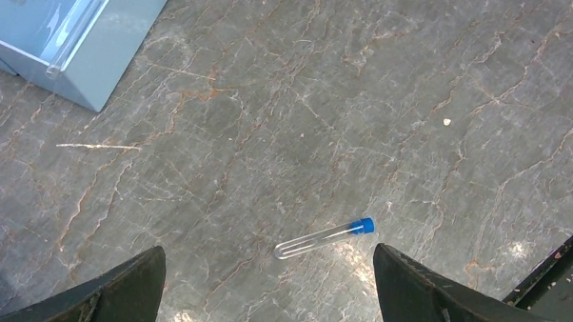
Advance the TCP 2.3 in along its approach direction: would it remain short of the blue cap? Format: JSON
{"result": true}

Identify whether the blue cap is left or right of the gripper in the image. Format: JSON
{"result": "right"}

